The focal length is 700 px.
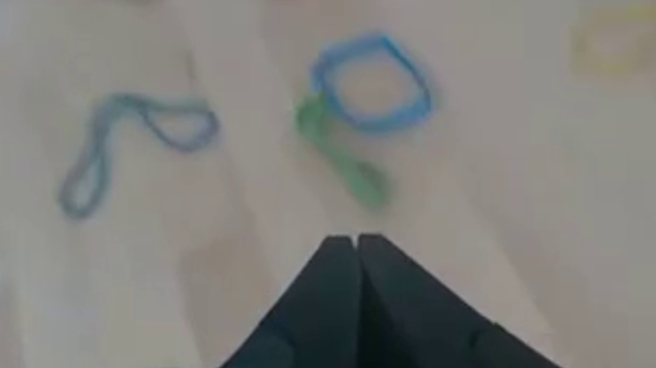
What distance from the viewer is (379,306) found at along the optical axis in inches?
3.33

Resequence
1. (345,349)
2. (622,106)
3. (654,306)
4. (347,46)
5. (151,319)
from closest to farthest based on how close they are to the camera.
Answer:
1. (345,349)
2. (654,306)
3. (622,106)
4. (151,319)
5. (347,46)

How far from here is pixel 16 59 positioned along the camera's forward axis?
48.0cm

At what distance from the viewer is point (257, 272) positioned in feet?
1.088

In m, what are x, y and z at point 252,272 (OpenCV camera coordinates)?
(-0.036, 0.042, 0.333)

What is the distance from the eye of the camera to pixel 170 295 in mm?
341

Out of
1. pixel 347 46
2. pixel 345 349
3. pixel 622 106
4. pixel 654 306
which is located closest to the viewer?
pixel 345 349

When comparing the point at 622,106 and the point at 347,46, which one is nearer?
the point at 622,106

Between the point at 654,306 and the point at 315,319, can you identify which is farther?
the point at 654,306

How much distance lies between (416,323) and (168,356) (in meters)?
0.269

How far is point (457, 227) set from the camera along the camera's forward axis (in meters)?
0.311

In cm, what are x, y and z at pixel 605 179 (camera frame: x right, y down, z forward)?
(11.5, -0.2, 30.0)

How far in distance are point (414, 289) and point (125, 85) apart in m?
0.374

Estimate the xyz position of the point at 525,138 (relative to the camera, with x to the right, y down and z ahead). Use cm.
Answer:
(8.8, -2.1, 32.1)

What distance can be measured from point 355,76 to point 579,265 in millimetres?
150

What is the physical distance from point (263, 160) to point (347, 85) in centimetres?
5.9

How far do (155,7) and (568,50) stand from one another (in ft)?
0.862

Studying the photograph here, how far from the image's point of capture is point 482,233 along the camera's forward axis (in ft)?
1.003

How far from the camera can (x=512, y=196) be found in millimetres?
309

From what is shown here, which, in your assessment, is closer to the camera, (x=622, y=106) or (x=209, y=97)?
(x=622, y=106)

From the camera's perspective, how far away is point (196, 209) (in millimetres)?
361

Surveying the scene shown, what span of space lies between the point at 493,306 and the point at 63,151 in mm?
270

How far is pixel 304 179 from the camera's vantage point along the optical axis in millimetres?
349
